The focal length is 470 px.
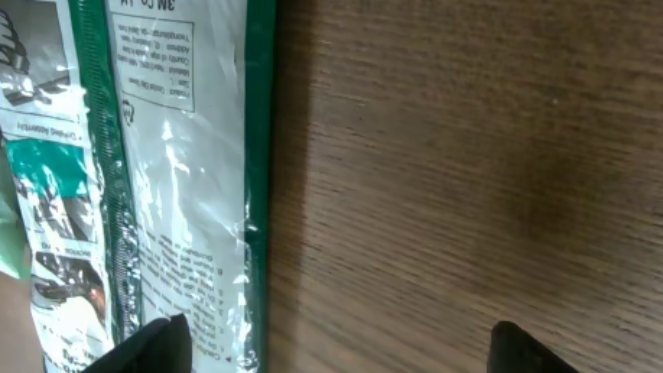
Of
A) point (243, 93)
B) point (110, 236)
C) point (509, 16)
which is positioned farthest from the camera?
point (110, 236)

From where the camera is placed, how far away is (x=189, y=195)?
13.4cm

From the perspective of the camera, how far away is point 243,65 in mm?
115

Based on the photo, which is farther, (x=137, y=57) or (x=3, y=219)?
(x=3, y=219)

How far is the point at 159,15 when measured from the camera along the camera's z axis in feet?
0.389

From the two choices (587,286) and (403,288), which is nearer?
(587,286)

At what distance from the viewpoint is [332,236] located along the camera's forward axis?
0.131 meters

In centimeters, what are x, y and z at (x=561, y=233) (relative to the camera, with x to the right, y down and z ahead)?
(4.8, 1.0, 9.8)

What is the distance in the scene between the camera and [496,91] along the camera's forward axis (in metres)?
0.097

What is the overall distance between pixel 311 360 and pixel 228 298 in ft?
0.110

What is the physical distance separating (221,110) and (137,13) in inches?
1.40

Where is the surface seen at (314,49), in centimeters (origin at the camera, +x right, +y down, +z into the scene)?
(-0.4, -3.5, 11.8)

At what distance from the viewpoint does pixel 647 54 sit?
8.2 cm

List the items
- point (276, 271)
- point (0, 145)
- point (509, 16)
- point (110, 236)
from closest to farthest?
point (509, 16) → point (276, 271) → point (110, 236) → point (0, 145)

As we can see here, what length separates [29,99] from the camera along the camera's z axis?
161 mm

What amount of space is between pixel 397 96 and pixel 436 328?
0.060m

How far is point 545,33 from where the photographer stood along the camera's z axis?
9.0 cm

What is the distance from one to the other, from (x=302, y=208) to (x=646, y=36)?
0.291 ft

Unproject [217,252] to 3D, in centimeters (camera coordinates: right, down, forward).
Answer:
(-3.3, 1.9, 13.6)

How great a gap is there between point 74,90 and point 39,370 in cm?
21.3

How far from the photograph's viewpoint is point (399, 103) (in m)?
0.110

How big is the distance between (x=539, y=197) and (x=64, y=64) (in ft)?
0.475

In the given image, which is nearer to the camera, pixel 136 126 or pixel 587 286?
pixel 587 286
